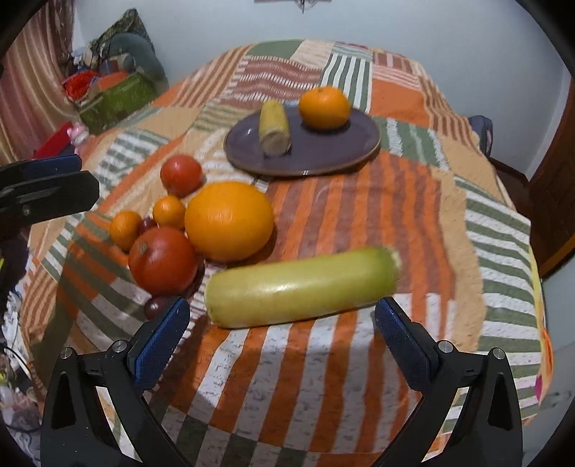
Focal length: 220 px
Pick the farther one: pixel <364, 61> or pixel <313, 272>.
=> pixel <364, 61>
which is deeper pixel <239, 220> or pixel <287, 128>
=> pixel <287, 128>
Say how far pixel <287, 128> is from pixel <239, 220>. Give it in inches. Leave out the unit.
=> 5.5
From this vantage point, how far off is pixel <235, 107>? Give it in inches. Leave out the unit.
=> 13.7
